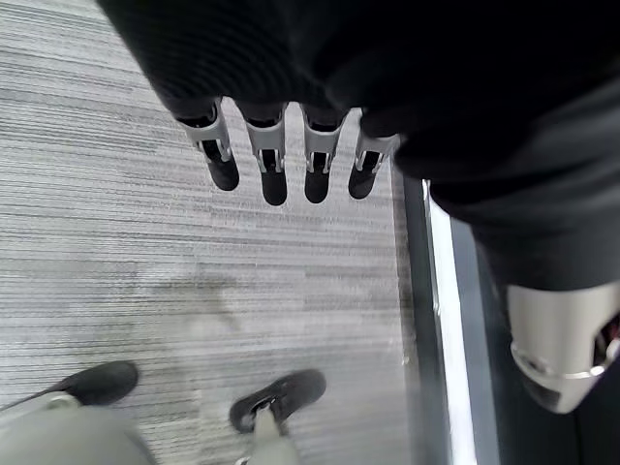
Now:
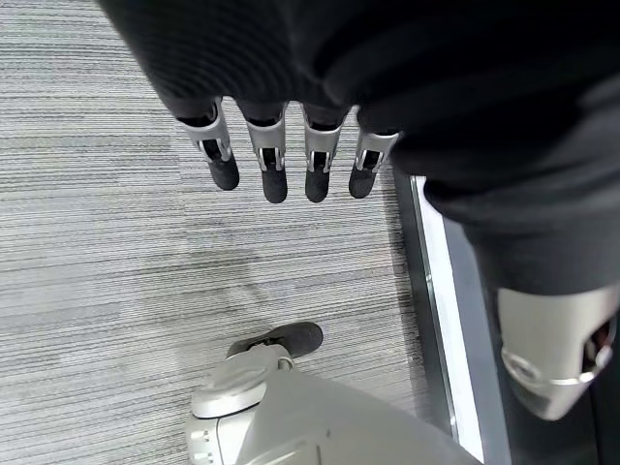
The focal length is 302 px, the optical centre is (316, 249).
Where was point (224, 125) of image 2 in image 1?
on the gripper
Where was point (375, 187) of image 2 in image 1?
[387, 194]
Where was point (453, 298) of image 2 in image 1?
[455, 295]
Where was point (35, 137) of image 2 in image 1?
[85, 99]
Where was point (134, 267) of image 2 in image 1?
[157, 232]
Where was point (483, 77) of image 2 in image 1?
on the gripper
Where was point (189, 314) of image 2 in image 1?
[203, 284]
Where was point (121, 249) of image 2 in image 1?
[148, 213]
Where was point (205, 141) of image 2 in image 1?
on the gripper
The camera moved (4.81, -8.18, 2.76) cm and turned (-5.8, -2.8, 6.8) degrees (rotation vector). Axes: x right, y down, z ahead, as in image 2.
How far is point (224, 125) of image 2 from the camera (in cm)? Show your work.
Match in image 1: it moves with the camera, so can't triangulate
Depth by eye ≈ 12.5 cm
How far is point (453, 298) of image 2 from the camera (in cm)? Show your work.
Match in image 1: (455, 295)
Lens distortion: small
With the camera's turn undone = (455, 295) rotated by (5.8, 2.8, -6.8) degrees = (475, 247)
Shift in y = 247 - 298 = -51 px
Pixels from centre = 247 - 249 = -2 px
Depth = (focal length · move down - pixels from centre · move ahead) / shift = (302 · (-8.18) - (-2) · 2.76) / (-51) = (-2470.36 - (-5.52)) / (-51) = -2464.84 / (-51) = 48.3 cm
